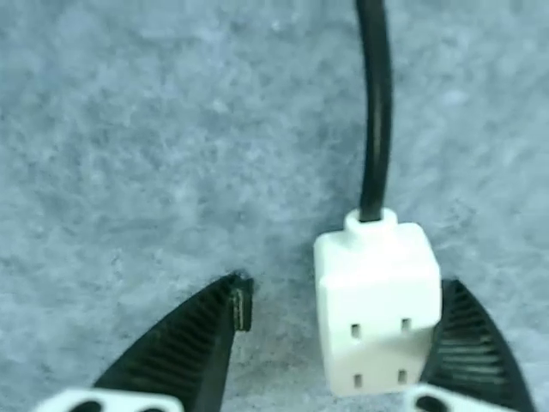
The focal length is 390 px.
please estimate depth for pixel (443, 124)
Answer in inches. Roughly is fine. Estimated at 4 inches.
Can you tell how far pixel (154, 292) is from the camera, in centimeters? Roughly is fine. I'd say 13 centimeters.
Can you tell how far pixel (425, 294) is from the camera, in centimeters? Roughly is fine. Pixel (425, 294) sits about 10 centimeters away.
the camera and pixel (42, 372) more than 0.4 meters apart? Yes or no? no
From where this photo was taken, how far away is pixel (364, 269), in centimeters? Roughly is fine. About 10 centimeters from the camera.
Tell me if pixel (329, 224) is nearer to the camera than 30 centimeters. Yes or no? yes
